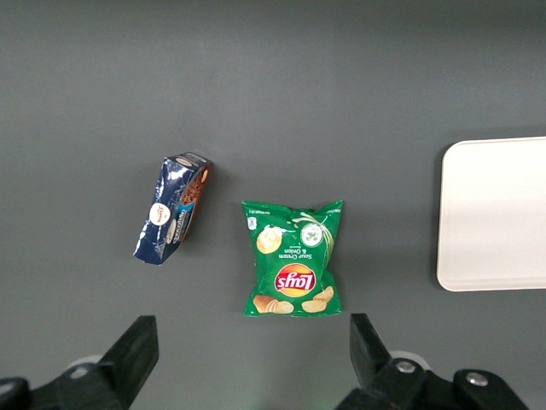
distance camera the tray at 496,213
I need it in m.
0.552 m.
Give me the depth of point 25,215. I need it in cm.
Roughly 56.0 cm from the viewpoint.
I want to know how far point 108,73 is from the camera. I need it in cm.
Around 51.1 cm.
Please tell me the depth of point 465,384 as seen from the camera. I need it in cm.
That's 9.1 cm.
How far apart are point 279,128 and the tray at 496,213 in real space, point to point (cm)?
Estimated: 38.9 cm.
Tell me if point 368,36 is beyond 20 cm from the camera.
Yes.
